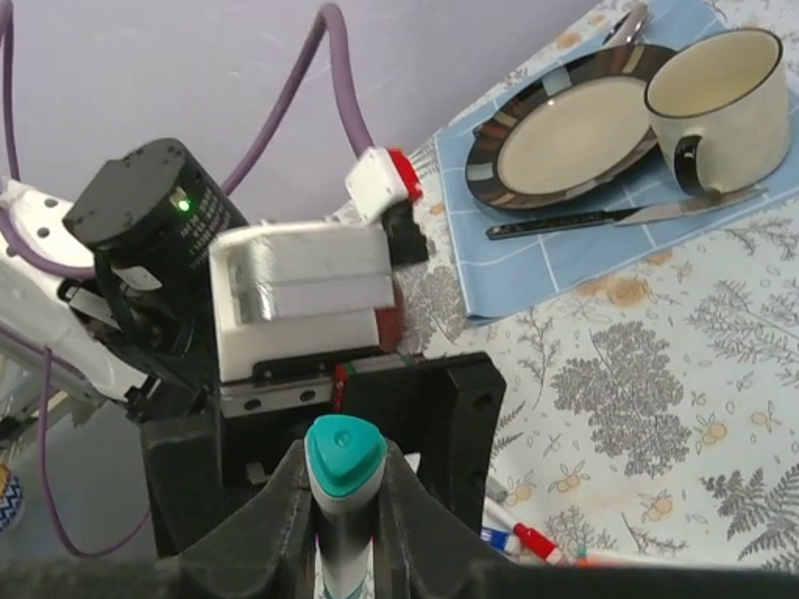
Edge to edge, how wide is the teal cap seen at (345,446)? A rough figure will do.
14 mm.
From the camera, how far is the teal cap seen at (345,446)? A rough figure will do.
107 mm.
